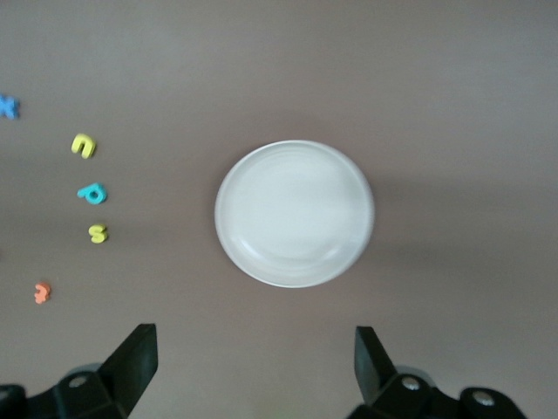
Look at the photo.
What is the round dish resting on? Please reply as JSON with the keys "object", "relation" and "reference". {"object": "round white plate", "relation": "on", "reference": "plain greyish-brown surface"}
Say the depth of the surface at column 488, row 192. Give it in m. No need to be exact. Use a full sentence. The surface at column 488, row 192 lies at roughly 0.45 meters from the camera.
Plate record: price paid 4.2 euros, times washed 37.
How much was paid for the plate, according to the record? 4.2 euros
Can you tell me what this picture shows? A white plate sits on a plain greyish-brown surface with a scattered column of small colourful letter-like shapes to its left and two dark gripper fingers at the bottom edge.
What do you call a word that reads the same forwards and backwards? A palindrome
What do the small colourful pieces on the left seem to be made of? Plastic or foam
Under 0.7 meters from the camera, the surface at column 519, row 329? Yes.
